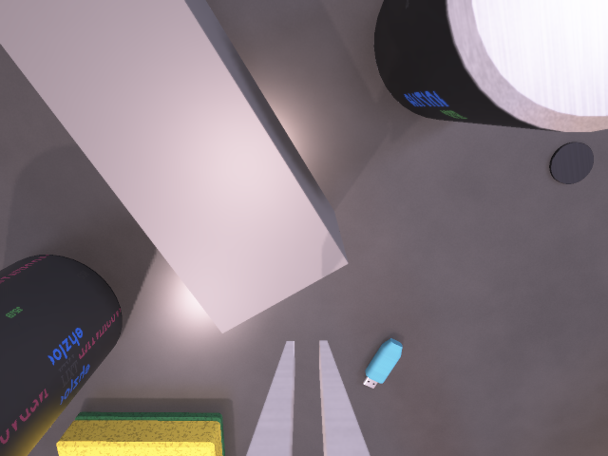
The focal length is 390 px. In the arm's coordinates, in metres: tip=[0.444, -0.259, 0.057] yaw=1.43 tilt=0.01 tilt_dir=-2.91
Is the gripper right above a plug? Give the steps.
Plug: at (383, 363)
Going straight down, the gripper lands at: (306, 241)
Gap right in the image ≈ 0.045 m
Gap up in the image ≈ -0.074 m
Image right, in the arm's axes = (cos(yaw), sin(yaw)) = (cos(1.43), sin(1.43)) = (0.140, 0.990)
Image up, in the arm's axes = (-sin(yaw), cos(yaw)) = (-0.990, 0.140)
Move = gap right × image right + gap up × image up = 0.045 × (0.140, 0.990) + (-0.074) × (-0.990, 0.140) = (0.080, 0.034) m
Target = tip + move = (0.444, -0.259) + (0.080, 0.034) = (0.524, -0.225) m
Distance to move = √(0.080² + 0.034²) = 0.087 m
Lined up (within 0.02 m)? 0.087 ≥ 0.02, so no
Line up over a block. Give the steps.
Block: at (181, 143)
Going straight down, the gripper lands at: (306, 241)
Gap right in the image ≈ -0.042 m
Gap up in the image ≈ 0.061 m
Image right, in the arm's axes = (cos(yaw), sin(yaw)) = (cos(1.43), sin(1.43)) = (0.140, 0.990)
Image up, in the arm's axes = (-sin(yaw), cos(yaw)) = (-0.990, 0.140)
Move = gap right × image right + gap up × image up = -0.042 × (0.140, 0.990) + 0.061 × (-0.990, 0.140) = (-0.066, -0.033) m
Target = tip + move = (0.444, -0.259) + (-0.066, -0.033) = (0.378, -0.292) m
Distance to move = √((-0.066)² + (-0.033)²) = 0.074 m
Lined up to begin with (within 0.02 m)? 0.074 ≥ 0.02, so no
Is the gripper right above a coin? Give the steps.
Coin: at (571, 162)
Going straight down, the gripper lands at: (306, 241)
Gap right in the image ≈ 0.138 m
Gap up in the image ≈ 0.043 m
Image right, in the arm's axes = (cos(yaw), sin(yaw)) = (cos(1.43), sin(1.43)) = (0.140, 0.990)
Image up, in the arm's axes = (-sin(yaw), cos(yaw)) = (-0.990, 0.140)
Move = gap right × image right + gap up × image up = 0.138 × (0.140, 0.990) + 0.043 × (-0.990, 0.140) = (-0.023, 0.143) m
Target = tip + move = (0.444, -0.259) + (-0.023, 0.143) = (0.421, -0.116) m
Distance to move = √((-0.023)² + 0.143²) = 0.145 m
Lined up (within 0.02 m)? 0.145 ≥ 0.02, so no
